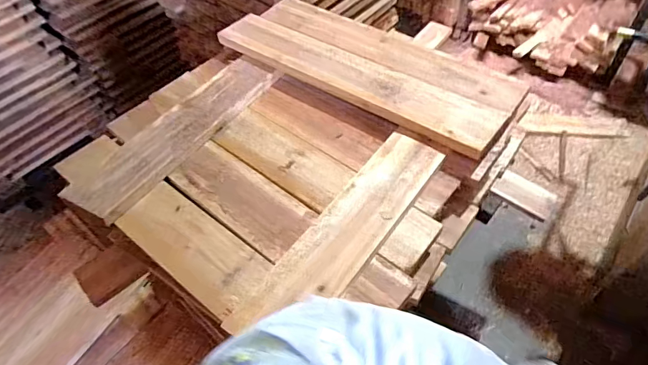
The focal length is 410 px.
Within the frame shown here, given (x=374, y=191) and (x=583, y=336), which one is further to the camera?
(x=583, y=336)

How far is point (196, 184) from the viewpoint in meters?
0.55

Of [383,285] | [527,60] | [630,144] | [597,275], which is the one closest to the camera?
[383,285]

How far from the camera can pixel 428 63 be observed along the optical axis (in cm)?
61.8

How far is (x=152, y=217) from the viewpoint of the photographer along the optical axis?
538 millimetres

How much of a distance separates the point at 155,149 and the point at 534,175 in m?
1.42

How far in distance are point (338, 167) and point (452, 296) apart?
88.3 centimetres

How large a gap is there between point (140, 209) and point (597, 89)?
6.458 ft

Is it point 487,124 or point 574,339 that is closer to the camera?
point 487,124

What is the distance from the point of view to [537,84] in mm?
1767

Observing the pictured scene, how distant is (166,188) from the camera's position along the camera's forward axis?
0.56 meters

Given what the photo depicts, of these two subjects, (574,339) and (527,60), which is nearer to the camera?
(574,339)

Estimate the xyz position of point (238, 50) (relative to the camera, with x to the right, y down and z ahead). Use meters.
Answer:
(-0.140, -0.219, 0.688)

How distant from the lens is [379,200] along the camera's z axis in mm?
492

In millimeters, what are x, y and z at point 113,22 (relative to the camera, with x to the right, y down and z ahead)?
(-671, -515, 1362)

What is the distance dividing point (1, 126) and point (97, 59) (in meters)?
0.41

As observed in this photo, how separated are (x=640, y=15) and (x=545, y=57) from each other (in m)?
0.36

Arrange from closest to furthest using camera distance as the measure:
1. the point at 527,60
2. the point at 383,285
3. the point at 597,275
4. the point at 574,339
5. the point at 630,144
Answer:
the point at 383,285 → the point at 574,339 → the point at 597,275 → the point at 630,144 → the point at 527,60

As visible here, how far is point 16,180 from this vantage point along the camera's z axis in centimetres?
155.0

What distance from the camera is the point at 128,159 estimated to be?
57.2cm

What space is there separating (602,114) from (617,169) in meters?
0.29

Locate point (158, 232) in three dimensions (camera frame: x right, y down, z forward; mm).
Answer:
(-204, 62, 524)

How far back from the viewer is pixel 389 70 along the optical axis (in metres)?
0.61
